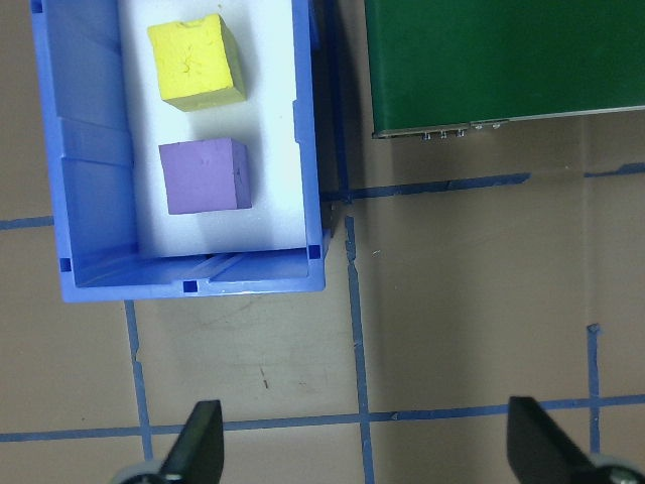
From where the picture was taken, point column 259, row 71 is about 43.9 centimetres away.
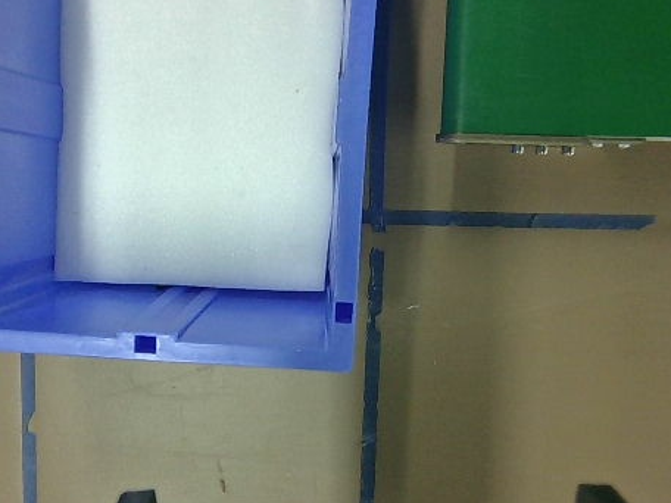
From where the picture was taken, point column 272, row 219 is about 42.8 centimetres away.
